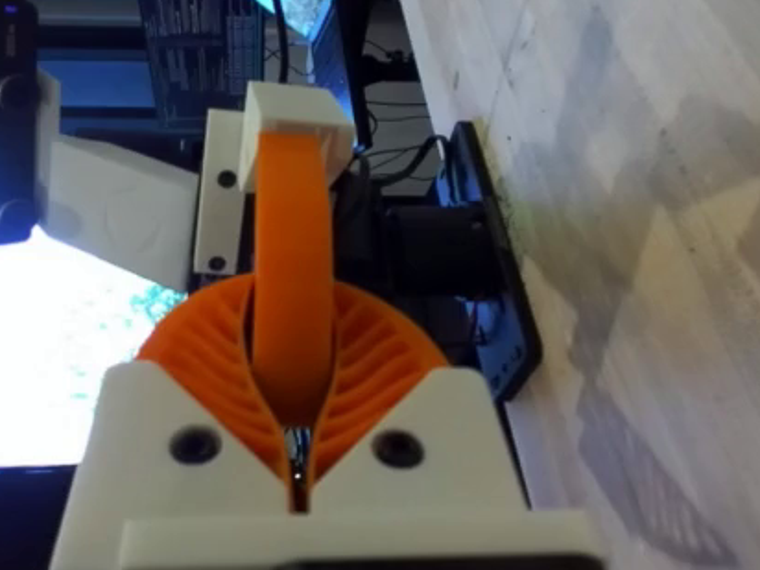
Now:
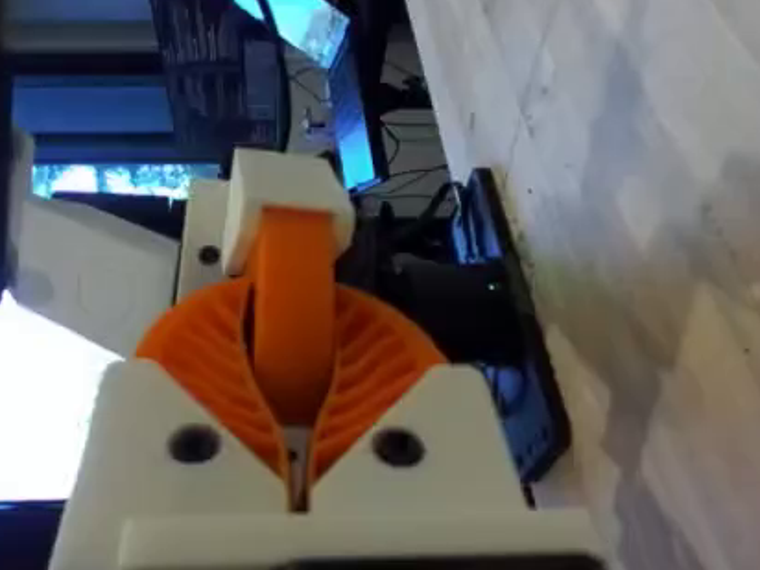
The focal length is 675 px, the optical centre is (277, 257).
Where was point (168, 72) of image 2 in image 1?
[150, 45]
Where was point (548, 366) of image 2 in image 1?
[523, 292]
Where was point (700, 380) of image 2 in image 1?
[654, 286]
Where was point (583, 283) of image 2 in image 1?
[556, 217]
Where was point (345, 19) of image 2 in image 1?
out of view
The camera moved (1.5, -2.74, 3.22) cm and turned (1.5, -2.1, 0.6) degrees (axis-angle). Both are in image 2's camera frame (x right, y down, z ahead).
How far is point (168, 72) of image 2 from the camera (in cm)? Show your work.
In image 1: (150, 45)
Lens distortion: small
Corrected for the turn = (150, 45) rotated by (-1.5, 2.1, -0.6) degrees = (174, 67)
Disparity in x = 174 - 168 = 6 px, too small to triangulate
Depth ≈ 215.9 cm
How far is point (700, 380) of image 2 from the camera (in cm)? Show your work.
In image 1: (654, 286)
Lens distortion: small
Corrected for the turn = (654, 286) rotated by (-1.5, 2.1, -0.6) degrees = (688, 300)
Disparity in y = 300 - 380 = -80 px
Pixels from centre = 300 - 257 = 43 px
Depth = (focal length × move down - pixels from centre × move ahead) / disparity = (675 × (-2.74) - 43 × 3.22) / (-80) = (-1849.5 - 138.46) / (-80) = -1987.96 / (-80) = 24.8 cm
